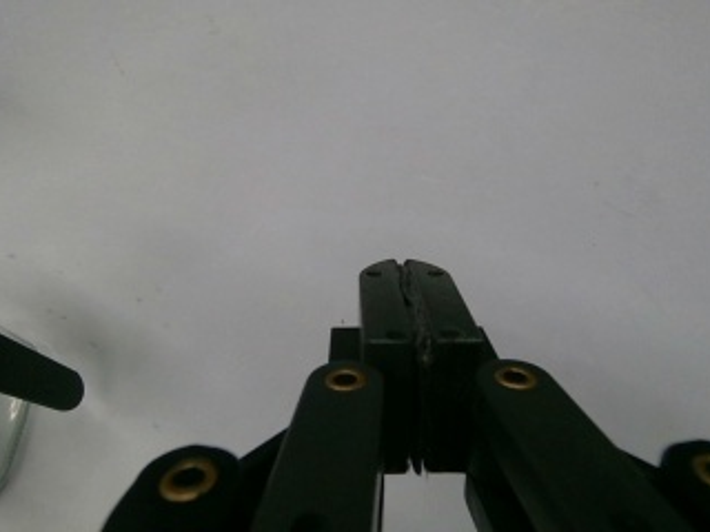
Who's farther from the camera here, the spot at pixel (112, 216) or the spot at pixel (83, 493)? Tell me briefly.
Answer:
That's the spot at pixel (112, 216).
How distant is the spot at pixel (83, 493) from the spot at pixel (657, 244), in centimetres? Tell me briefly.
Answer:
Estimated: 24.6 cm.
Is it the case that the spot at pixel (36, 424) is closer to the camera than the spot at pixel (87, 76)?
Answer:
yes
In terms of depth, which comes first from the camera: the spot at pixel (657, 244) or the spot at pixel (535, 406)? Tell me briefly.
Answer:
The spot at pixel (535, 406), by the look of it.
